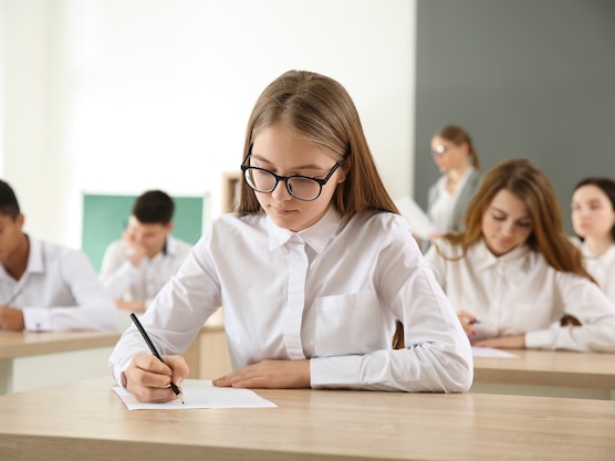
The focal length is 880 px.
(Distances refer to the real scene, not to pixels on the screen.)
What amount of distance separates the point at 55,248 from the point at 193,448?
2726mm

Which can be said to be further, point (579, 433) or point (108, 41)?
point (108, 41)

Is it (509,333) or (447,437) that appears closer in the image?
(447,437)

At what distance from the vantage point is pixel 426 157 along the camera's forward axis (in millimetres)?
6450

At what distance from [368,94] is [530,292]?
143 inches

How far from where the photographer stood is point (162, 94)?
7.16 m

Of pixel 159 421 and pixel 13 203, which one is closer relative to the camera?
pixel 159 421

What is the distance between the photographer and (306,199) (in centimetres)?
170

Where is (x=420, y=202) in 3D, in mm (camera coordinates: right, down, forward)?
(830, -202, 6477)

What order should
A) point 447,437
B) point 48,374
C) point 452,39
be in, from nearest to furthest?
point 447,437
point 48,374
point 452,39

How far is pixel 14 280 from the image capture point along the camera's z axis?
361 cm

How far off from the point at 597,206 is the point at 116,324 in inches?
104

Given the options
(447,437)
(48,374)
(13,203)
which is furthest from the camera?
(13,203)

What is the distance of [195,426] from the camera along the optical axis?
1240 mm

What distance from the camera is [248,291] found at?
1.88m

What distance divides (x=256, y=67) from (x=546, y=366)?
499 centimetres

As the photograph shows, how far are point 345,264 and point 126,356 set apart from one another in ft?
1.59

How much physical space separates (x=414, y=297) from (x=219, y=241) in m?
0.44

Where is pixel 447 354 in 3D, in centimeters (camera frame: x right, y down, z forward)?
(27, 24, 170)

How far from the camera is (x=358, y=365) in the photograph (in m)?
1.71

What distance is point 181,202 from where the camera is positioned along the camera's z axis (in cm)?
701

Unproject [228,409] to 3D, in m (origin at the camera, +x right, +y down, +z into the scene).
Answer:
(-0.12, 0.28, 1.39)

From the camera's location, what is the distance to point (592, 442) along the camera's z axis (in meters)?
1.17
